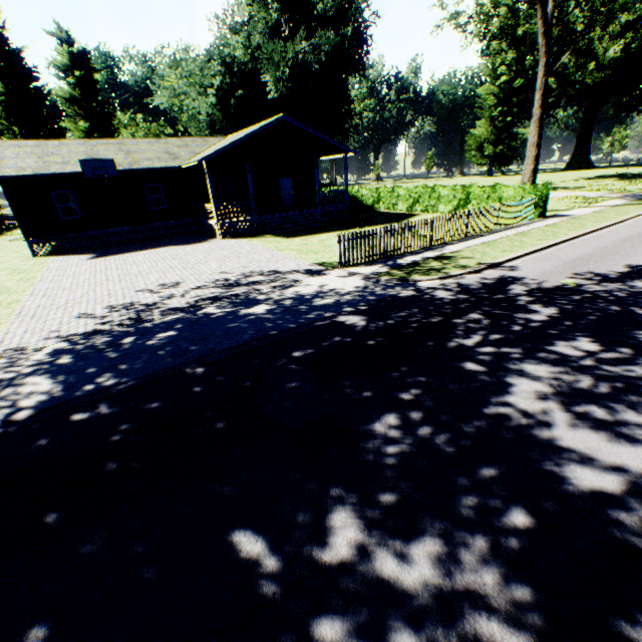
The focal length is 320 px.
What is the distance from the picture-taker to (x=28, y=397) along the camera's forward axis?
231 inches

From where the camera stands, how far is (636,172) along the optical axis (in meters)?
48.4

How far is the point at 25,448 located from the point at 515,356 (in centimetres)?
813

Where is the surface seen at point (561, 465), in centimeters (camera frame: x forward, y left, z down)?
(381, -285, 172)

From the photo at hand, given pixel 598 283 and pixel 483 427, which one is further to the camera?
pixel 598 283

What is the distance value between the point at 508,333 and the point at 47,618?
7821 mm

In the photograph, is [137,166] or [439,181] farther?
[439,181]

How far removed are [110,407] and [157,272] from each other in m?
9.81

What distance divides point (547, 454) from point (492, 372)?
69.9 inches

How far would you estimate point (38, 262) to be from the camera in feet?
59.2

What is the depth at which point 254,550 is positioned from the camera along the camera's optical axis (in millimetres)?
3201

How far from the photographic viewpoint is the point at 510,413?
4648 millimetres

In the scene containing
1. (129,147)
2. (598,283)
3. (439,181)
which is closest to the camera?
(598,283)

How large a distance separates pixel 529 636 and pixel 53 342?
33.5 feet

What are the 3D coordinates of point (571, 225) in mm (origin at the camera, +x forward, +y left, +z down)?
(15961, -12445, -4763)

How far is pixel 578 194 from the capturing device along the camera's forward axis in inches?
1118

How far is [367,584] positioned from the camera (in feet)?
9.42

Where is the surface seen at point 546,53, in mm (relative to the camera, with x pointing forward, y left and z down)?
(17641, -12376, -14691)

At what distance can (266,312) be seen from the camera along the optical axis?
863 centimetres

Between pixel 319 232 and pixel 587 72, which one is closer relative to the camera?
pixel 319 232

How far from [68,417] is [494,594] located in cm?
622

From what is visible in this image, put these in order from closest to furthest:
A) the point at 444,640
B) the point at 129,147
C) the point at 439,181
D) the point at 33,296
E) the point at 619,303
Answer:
the point at 444,640
the point at 619,303
the point at 33,296
the point at 129,147
the point at 439,181

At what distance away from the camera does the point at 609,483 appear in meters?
3.57
